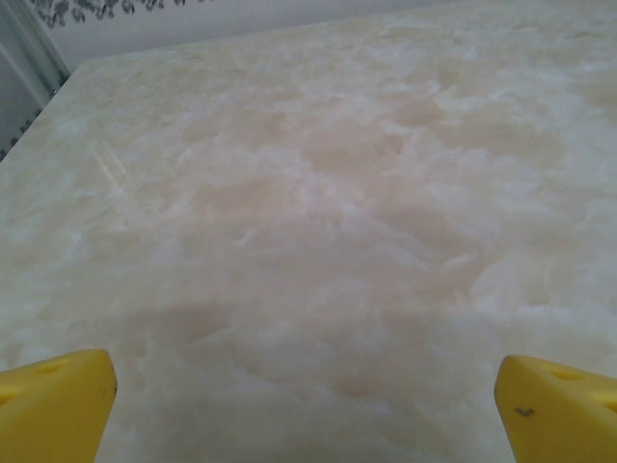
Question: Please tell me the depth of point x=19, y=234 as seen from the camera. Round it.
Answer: approx. 26 cm

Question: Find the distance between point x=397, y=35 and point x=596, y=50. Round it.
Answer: approx. 17 cm

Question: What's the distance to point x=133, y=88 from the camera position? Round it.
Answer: approx. 38 cm

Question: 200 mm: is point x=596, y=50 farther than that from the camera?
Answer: yes

